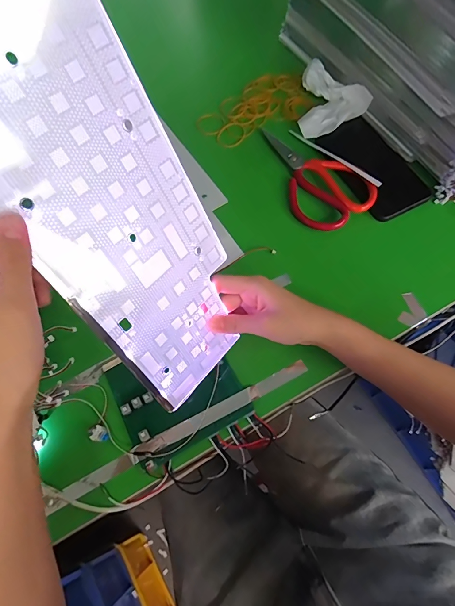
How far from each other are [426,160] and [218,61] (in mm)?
1023

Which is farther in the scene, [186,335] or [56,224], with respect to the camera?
[186,335]

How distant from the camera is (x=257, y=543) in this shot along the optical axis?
1.528 feet

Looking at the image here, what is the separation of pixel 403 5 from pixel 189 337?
0.40 metres

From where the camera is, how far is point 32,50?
19.2cm

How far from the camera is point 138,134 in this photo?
242mm

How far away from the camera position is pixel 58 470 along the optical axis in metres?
0.34

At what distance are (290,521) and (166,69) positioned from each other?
4.731 feet

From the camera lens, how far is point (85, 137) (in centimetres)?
22.2

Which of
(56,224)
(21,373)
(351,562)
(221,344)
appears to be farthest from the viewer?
(351,562)

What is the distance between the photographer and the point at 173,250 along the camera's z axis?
281mm

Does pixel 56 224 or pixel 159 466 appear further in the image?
pixel 159 466

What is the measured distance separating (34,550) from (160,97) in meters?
1.52

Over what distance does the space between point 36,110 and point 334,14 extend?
0.45 metres

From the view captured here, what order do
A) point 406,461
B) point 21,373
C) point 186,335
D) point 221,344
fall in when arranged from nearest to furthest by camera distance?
1. point 21,373
2. point 186,335
3. point 221,344
4. point 406,461

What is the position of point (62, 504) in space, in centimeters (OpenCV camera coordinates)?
(-15.2, 18.5, 32.7)

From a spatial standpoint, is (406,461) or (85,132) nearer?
(85,132)

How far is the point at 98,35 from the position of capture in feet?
0.69

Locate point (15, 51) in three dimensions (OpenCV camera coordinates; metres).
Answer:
(-0.112, -0.132, 0.187)

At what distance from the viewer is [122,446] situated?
343 mm

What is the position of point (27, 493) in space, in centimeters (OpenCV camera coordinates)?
(-12.1, 11.6, 21.6)

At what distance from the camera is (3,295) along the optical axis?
0.626 ft

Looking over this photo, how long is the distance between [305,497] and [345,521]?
0.173 ft
